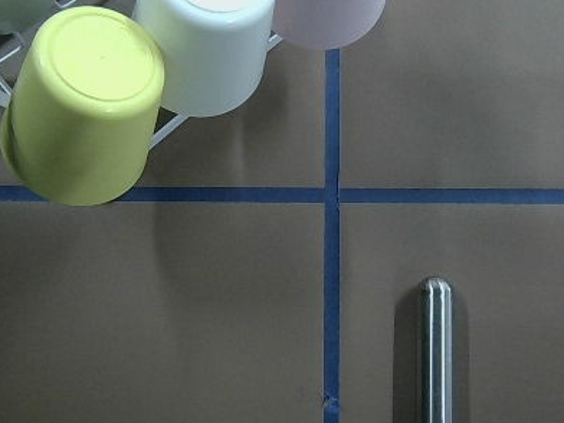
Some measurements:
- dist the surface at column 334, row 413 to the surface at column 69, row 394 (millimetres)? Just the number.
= 170
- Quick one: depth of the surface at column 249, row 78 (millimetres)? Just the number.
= 347
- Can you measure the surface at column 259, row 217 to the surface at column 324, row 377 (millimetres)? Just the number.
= 111
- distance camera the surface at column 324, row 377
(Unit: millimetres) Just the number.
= 427
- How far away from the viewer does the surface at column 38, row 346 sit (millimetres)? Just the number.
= 435
